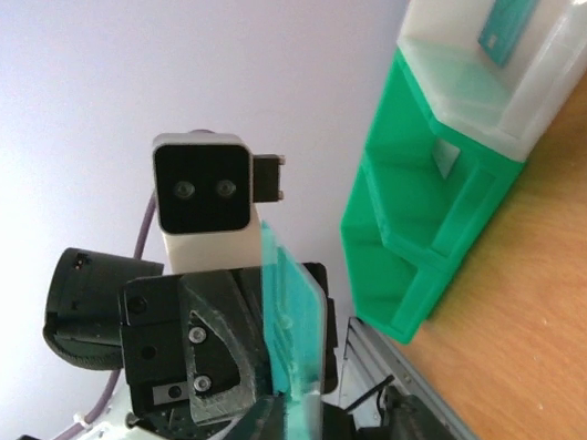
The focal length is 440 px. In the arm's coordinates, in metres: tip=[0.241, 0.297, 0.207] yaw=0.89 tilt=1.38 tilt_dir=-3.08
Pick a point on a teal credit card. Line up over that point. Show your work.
Teal credit card: pixel (512, 27)
Where the gripper would land: right of the picture
Gap right in the picture ≈ -0.120 m
Gap up in the picture ≈ 0.306 m
Picture right, in the arm's axes = (cos(yaw), sin(yaw)) = (cos(0.89), sin(0.89)) = (0.629, 0.777)
Picture up, in the arm's axes = (-sin(yaw), cos(yaw)) = (-0.777, 0.629)
Move = gap right × picture right + gap up × picture up = -0.120 × (0.629, 0.777) + 0.306 × (-0.777, 0.629) = (-0.313, 0.099) m
Goal = tip + move = (0.241, 0.297) + (-0.313, 0.099) = (-0.072, 0.396) m
Length of the move = √((-0.313)² + 0.099²) = 0.328 m
Lined up already (within 0.02 m)? 0.328 ≥ 0.02, so no
